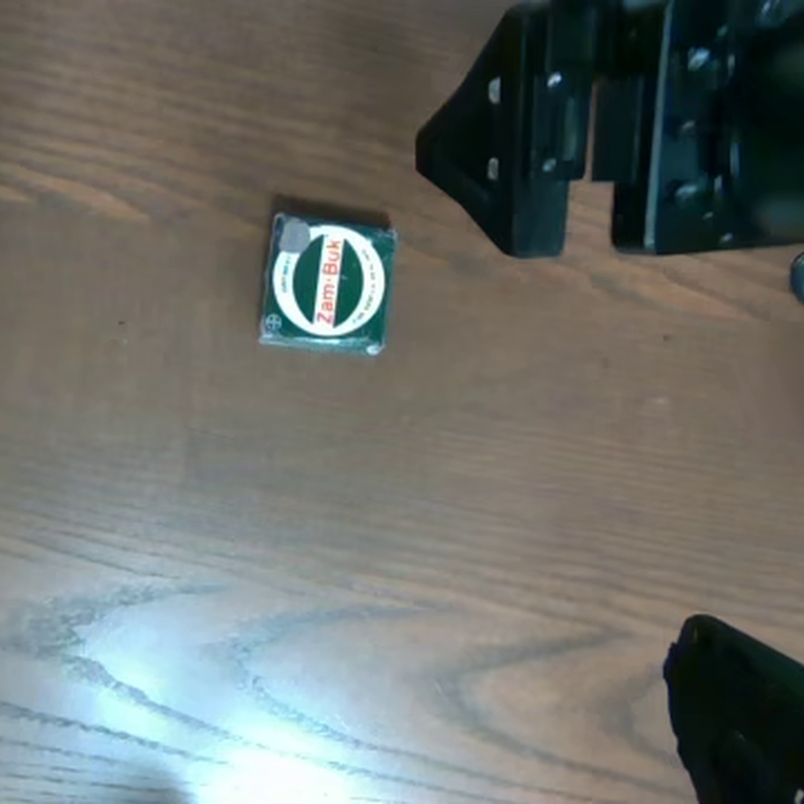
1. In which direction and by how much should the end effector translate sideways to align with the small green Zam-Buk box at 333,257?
I'd say 1.1 centimetres right.
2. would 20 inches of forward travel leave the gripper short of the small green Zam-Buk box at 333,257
nope
